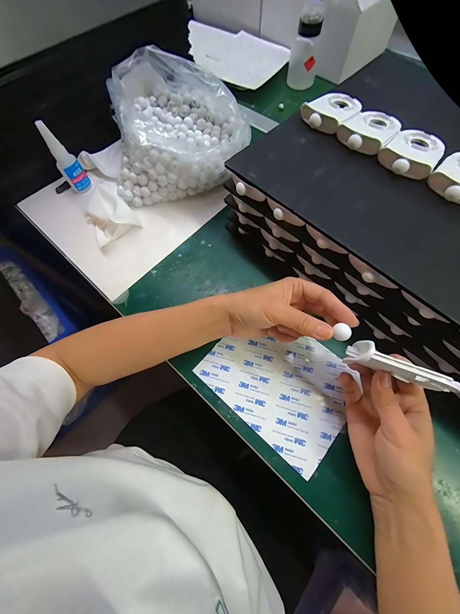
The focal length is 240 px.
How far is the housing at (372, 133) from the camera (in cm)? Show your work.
Edges: (336, 130), (400, 130)
True size: about 8.0 cm
Size in pixels = 400 - 336 = 64 px
Distance from the camera = focal length * true size / size in pixels = 240 * 8.0 / 64 = 30.0 cm
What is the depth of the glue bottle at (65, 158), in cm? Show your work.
Edges: (37, 120), (86, 191)
True size: about 13.9 cm
Size in pixels = sqrt((86 - 37)^2 + (191 - 120)^2) = 86 px
Distance from the camera = focal length * true size / size in pixels = 240 * 13.9 / 86 = 38.8 cm
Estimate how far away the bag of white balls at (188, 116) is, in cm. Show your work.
Edges: (152, 45), (152, 205)
True size: about 27.2 cm
Size in pixels = 205 - 45 = 160 px
Distance from the camera = focal length * true size / size in pixels = 240 * 27.2 / 160 = 40.8 cm
